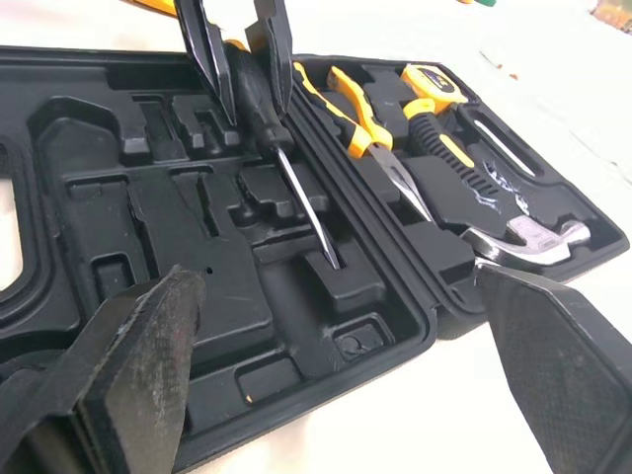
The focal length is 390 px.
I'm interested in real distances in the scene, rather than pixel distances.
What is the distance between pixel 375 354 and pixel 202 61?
0.168 metres

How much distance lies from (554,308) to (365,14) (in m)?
0.488

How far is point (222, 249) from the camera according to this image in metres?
0.172

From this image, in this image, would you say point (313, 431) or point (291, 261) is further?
point (291, 261)

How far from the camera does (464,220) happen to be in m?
0.229

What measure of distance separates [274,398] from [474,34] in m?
0.592

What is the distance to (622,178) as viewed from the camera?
1.253ft

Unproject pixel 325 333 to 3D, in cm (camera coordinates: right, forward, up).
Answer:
(0.4, 17.4, -4.3)

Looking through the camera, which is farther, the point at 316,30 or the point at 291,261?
the point at 316,30

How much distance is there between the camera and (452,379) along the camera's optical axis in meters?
0.173

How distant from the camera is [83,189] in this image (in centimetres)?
18.6

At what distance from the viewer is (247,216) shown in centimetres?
19.4

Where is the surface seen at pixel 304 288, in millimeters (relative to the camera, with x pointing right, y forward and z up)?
(-5, 185, -24)

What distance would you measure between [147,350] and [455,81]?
0.367 metres

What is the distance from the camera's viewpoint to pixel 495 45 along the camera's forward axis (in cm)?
50.8

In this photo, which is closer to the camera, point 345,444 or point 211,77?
point 345,444

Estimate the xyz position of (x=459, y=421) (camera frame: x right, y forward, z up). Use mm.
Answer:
(60, 159, -76)

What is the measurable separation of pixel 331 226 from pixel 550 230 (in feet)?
0.496

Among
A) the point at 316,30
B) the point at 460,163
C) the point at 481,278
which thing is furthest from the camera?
the point at 316,30

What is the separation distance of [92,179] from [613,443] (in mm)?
212

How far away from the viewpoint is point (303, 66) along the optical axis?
0.951 feet

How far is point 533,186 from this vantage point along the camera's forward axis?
0.280m

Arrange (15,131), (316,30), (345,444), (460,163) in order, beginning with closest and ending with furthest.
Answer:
1. (345,444)
2. (15,131)
3. (460,163)
4. (316,30)
